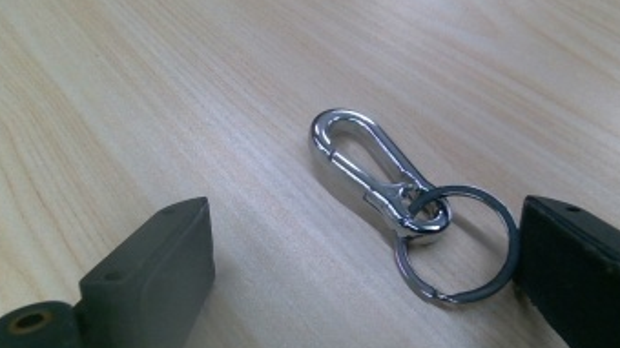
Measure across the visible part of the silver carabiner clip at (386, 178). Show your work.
Real size: about 5.1 cm
Endpoints: (321, 114), (439, 231)
Size in pixels = sqrt((439 - 321)^2 + (231 - 114)^2) = 166 px
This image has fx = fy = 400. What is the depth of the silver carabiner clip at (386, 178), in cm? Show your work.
Distance from the camera = focal length * real size / size in pixels = 400 * 5.1 / 166 = 12.3 cm
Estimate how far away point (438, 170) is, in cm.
11.9
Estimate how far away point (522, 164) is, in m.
0.120
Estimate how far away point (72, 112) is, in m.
0.131
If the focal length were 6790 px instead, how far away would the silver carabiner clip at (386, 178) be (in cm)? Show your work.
Distance from the camera = focal length * real size / size in pixels = 6790 * 5.1 / 166 = 208.6 cm
